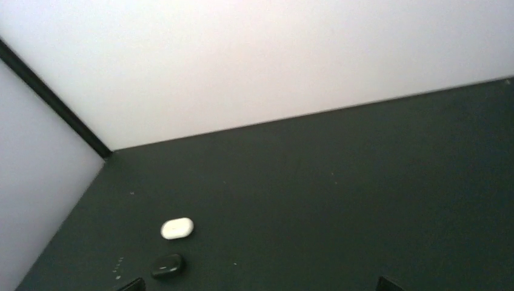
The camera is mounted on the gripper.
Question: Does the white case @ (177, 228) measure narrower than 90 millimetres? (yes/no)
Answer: yes

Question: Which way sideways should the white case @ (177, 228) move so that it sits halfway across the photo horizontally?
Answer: right

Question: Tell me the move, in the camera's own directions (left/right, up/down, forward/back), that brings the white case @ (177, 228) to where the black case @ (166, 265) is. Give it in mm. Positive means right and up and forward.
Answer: -8, -54, -44

